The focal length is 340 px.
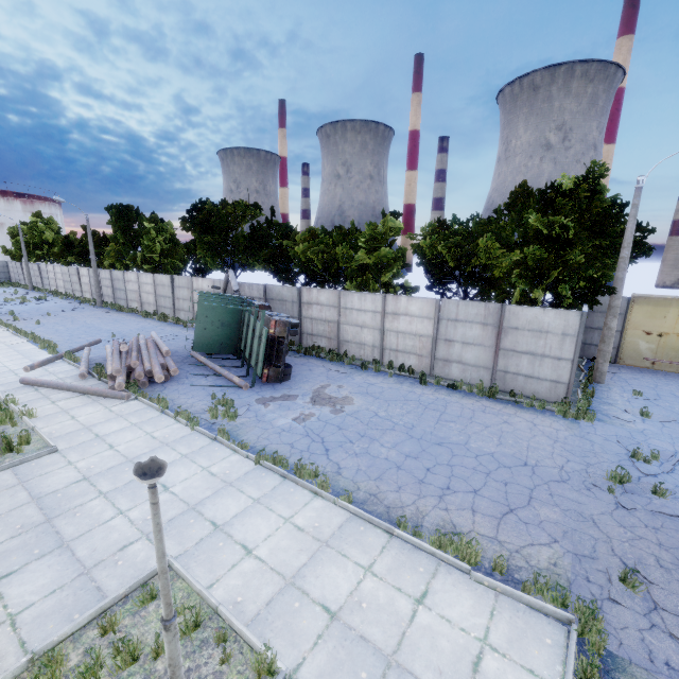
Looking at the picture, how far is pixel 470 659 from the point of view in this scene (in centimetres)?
482

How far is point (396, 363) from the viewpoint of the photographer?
1741cm

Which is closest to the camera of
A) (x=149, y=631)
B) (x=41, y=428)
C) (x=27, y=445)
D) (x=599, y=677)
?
(x=599, y=677)

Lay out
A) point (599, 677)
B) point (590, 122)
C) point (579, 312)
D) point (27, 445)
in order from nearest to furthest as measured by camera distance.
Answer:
point (599, 677) → point (27, 445) → point (579, 312) → point (590, 122)

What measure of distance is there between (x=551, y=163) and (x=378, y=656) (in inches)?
3588

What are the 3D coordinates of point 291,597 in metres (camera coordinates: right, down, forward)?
(-0.80, 4.29, 5.64)

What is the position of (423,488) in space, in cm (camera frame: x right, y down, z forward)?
(208, 368, 838)

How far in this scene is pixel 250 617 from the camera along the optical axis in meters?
5.31

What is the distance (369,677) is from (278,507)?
3.63m

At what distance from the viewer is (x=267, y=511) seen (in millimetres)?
7516

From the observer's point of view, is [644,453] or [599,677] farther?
[644,453]

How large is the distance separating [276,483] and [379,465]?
2791 mm

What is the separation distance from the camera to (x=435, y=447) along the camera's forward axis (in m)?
10.2

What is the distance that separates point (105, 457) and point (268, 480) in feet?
15.6

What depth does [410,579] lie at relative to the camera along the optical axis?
6.00 meters

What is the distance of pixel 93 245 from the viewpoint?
37.0 m

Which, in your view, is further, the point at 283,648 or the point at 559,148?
the point at 559,148

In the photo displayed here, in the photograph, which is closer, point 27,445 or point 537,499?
point 537,499

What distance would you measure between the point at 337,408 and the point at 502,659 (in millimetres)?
8432

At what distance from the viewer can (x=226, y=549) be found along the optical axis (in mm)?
6547

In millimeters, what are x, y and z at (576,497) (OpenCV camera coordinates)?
(5724, 3803, 8195)

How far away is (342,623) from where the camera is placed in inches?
207

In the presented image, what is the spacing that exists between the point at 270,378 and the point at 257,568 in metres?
9.01
